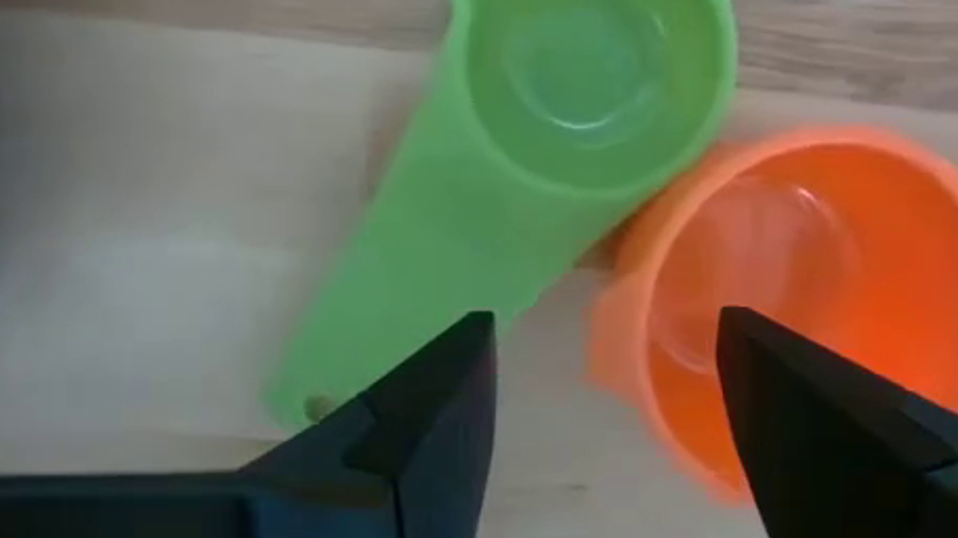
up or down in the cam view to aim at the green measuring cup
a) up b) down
a)
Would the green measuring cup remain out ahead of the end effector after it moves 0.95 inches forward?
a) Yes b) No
a)
